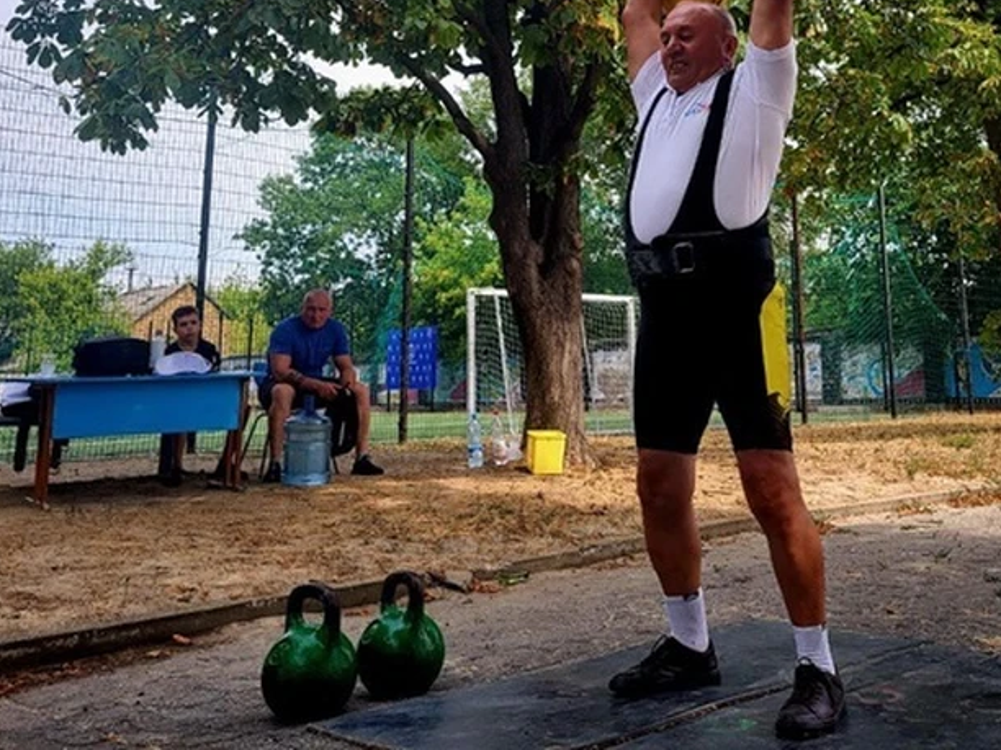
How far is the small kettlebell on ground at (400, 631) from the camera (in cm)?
311.7
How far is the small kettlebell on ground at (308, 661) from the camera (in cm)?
291.0
